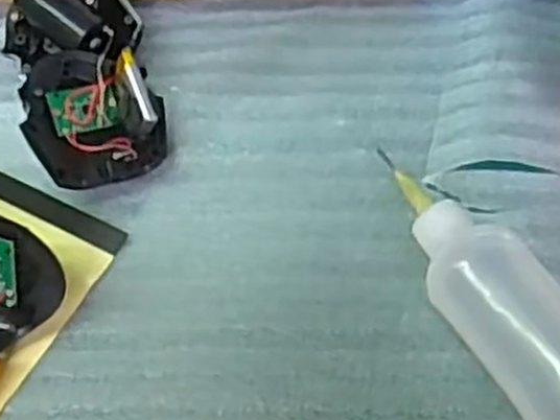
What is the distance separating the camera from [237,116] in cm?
35.1

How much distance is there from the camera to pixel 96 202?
13.07 inches

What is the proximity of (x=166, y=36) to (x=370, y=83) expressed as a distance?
9.5 centimetres

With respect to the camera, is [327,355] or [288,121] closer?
[327,355]

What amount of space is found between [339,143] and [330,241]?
0.154ft

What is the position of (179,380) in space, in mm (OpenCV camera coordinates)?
(-34, 58, 287)

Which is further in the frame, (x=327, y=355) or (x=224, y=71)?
(x=224, y=71)

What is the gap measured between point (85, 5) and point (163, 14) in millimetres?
40

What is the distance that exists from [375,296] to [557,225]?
7.3cm

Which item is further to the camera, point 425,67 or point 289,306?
point 425,67

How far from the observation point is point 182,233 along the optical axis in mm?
322

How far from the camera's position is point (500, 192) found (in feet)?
1.032

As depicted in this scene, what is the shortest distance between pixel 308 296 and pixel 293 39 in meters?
0.128

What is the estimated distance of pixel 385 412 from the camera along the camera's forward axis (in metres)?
0.280

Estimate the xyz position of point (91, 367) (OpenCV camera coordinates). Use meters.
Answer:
(-0.066, 0.055, 0.295)

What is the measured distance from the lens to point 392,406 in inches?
11.05

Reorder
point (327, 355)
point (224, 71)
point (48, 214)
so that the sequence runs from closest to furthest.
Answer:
point (327, 355)
point (48, 214)
point (224, 71)

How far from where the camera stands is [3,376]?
290mm

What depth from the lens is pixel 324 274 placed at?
30.7 centimetres

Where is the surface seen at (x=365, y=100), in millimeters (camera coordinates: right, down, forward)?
(36, -46, 351)

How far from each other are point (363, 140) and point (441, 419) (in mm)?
118

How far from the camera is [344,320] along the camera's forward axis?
0.297 metres

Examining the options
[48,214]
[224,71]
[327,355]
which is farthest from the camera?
[224,71]
